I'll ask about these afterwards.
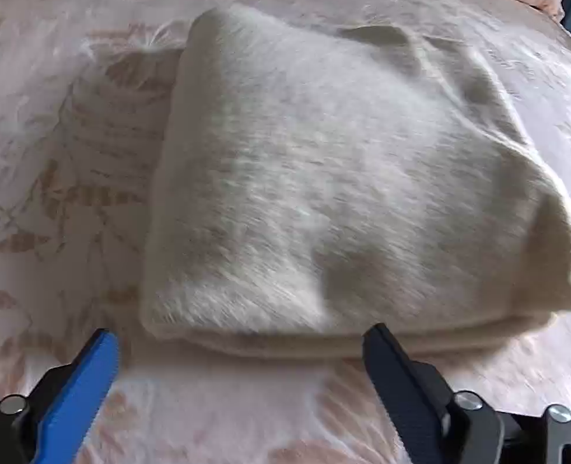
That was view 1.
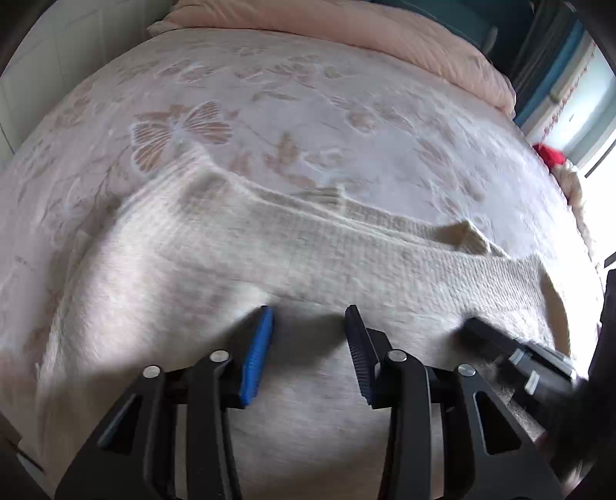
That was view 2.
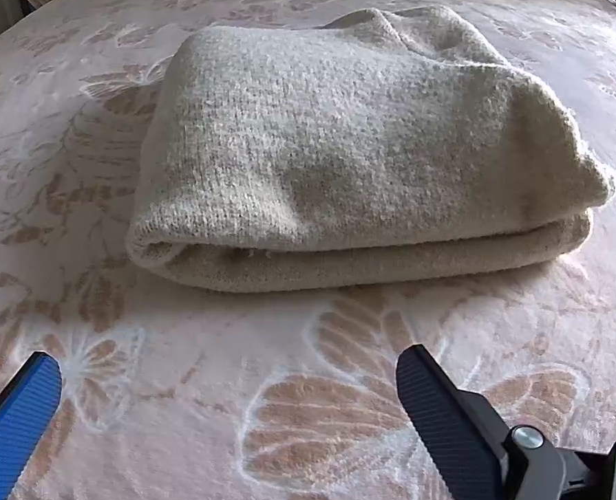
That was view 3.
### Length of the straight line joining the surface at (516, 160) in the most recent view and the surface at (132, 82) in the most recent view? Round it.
Measured in 3D, the distance from the surface at (516, 160) in the most recent view to the surface at (132, 82) in the most recent view is 34 cm.

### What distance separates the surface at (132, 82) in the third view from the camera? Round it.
The range from the camera to the surface at (132, 82) in the third view is 35 cm.

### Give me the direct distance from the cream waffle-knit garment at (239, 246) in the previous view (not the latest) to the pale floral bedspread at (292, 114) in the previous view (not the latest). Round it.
The direct distance between the cream waffle-knit garment at (239, 246) in the previous view (not the latest) and the pale floral bedspread at (292, 114) in the previous view (not the latest) works out to 18 cm.

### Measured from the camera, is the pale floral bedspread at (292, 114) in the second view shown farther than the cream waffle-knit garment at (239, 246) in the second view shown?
Yes.

